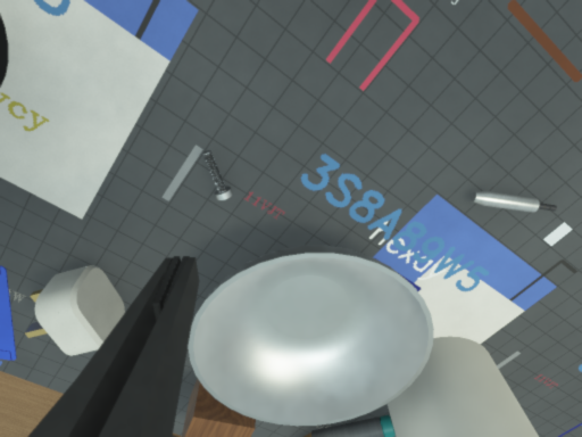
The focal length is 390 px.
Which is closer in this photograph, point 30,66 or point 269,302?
point 30,66

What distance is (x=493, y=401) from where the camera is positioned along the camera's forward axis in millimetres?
240

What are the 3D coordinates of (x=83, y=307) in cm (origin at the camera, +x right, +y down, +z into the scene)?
(-11.5, 4.9, 21.4)

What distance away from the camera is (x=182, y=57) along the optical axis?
18.3 cm

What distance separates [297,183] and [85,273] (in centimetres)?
13.3

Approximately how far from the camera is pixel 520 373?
30.9 centimetres

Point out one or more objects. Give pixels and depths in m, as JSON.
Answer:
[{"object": "bowl", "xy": [310, 336], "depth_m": 0.273}, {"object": "charger", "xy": [77, 310], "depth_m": 0.210}, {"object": "cube", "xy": [214, 417], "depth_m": 0.257}, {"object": "marker", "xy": [358, 429], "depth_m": 0.320}, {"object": "bolt", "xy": [217, 178], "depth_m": 0.207}, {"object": "plug", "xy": [509, 201], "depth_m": 0.220}]

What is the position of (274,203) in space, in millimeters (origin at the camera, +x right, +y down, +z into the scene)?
(-10, -9, 224)

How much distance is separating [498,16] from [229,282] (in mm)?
181

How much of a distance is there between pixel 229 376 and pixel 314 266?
93 mm

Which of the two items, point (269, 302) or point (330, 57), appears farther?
point (269, 302)

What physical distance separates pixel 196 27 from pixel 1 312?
0.733 feet

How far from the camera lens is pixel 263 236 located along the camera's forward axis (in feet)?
0.770

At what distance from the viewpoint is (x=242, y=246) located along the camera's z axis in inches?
9.36

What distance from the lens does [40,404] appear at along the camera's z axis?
170.6 centimetres

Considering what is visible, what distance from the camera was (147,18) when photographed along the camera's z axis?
17.5cm

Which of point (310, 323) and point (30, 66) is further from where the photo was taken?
point (310, 323)

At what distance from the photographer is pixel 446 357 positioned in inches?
10.58
